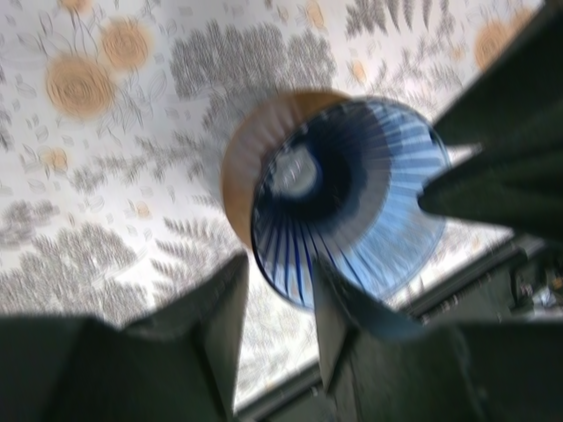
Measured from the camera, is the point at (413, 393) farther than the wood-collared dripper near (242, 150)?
nope
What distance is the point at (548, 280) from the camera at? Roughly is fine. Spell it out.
forty-nine centimetres
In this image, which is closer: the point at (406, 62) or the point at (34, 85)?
the point at (34, 85)
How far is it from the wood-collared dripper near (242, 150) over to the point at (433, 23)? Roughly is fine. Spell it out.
twenty-five centimetres
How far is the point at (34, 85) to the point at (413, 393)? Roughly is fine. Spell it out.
twenty-seven centimetres
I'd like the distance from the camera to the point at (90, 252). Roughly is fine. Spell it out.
twenty-six centimetres
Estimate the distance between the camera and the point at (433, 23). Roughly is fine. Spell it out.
thirty centimetres
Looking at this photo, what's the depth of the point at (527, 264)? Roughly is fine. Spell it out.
forty-six centimetres
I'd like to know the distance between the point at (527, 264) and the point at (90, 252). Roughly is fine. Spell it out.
fifty-two centimetres
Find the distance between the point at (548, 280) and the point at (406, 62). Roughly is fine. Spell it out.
forty centimetres
